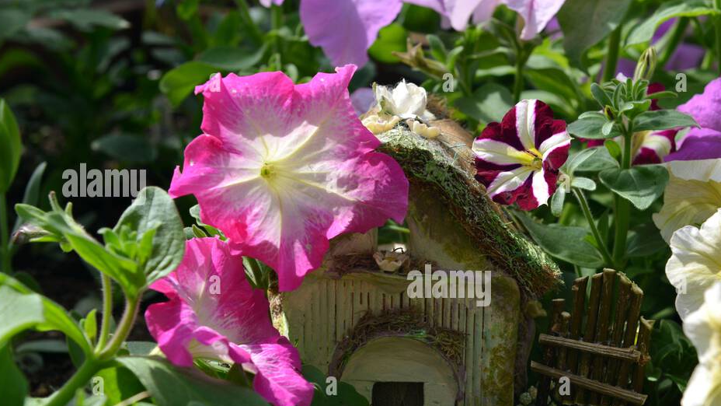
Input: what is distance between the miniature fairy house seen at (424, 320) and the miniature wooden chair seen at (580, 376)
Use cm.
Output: I get 7.1 cm.
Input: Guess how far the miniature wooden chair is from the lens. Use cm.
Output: Close to 64.8 cm.
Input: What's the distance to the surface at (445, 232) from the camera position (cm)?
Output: Close to 62.9 cm.
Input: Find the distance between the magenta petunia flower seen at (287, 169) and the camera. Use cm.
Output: That's 60.4 cm.
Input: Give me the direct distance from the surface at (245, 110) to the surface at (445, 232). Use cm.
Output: Somewhere around 9.6 cm.
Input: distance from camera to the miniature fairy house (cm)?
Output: Approximately 63.8 cm.
